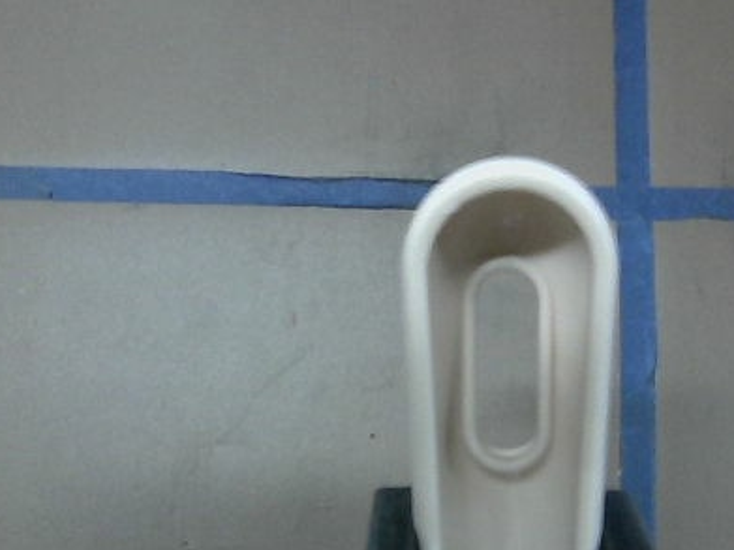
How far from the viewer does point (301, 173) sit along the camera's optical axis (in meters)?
0.262

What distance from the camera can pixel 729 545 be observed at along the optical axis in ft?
0.755

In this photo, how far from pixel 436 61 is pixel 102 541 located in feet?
0.551

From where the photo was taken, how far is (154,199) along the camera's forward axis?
0.265m

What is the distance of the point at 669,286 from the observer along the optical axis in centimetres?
24.5

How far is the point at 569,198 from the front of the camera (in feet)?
0.453

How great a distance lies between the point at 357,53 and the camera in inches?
10.54

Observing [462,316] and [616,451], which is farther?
[616,451]

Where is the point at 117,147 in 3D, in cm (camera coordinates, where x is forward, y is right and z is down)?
(26.9, -7.3, -3.7)

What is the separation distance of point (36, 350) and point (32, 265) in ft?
0.081

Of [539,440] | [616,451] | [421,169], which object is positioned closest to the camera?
[539,440]

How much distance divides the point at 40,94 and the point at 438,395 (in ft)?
0.604

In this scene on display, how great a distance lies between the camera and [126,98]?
272 millimetres

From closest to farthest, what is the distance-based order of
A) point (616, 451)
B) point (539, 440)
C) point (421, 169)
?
point (539, 440) < point (616, 451) < point (421, 169)

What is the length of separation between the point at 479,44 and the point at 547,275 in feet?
0.418

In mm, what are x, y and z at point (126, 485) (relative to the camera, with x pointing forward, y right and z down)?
(249, -67, 59)

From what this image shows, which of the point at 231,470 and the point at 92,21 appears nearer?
the point at 231,470

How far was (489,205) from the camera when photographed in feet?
0.461

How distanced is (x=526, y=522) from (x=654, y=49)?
163 mm

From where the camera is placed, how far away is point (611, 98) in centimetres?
25.8

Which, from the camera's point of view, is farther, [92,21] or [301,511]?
[92,21]

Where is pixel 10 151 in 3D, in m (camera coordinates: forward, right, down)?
(0.272, -0.105, -0.036)

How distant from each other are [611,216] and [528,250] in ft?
0.342
